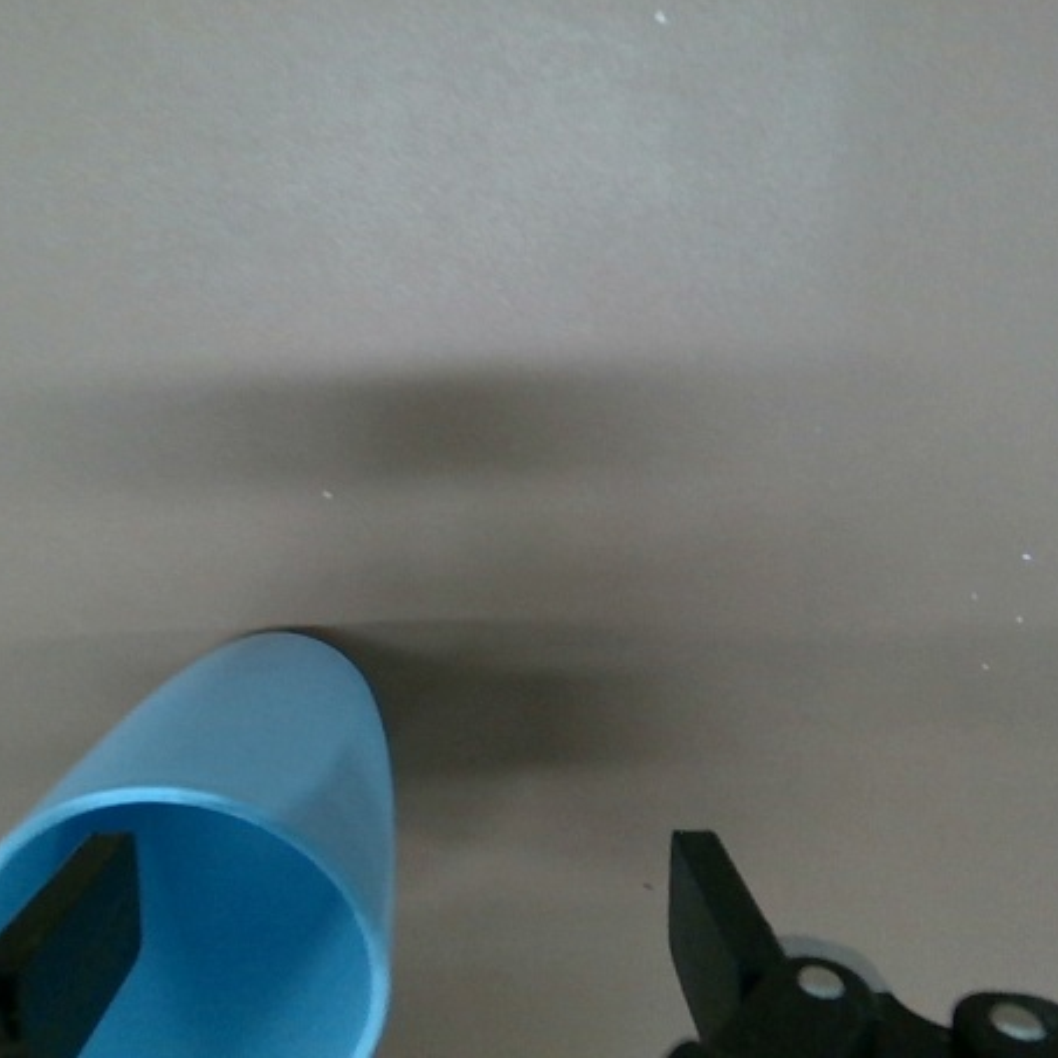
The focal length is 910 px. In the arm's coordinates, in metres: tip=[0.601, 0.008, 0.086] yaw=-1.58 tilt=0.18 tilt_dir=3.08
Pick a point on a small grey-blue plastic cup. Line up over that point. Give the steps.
Small grey-blue plastic cup: pixel (234, 788)
Spot straight below the gripper: (431, 632)
Error right in the picture: about -0.032 m
Error up in the picture: about 0.012 m, ignoring height (the point only appears below the landing spot because of the viewpoint)
Picture right, in the arm's axes = (cos(yaw), sin(yaw)) = (cos(-1.58), sin(-1.58)) = (-0.009, -1.000)
Picture up, in the arm's axes = (-sin(yaw), cos(yaw)) = (1.000, -0.009)
Move = error right * picture right + error up * picture up = -0.032 * (-0.009, -1.000) + 0.012 * (1.000, -0.009) = (0.012, 0.032) m
New position = tip + move = (0.601, 0.008) + (0.012, 0.032) = (0.613, 0.040) m
Length of the move = sqrt(0.012^2 + 0.032^2) = 0.034 m
Lined up already (within 0.02 m)? 0.034 >= 0.02, so no
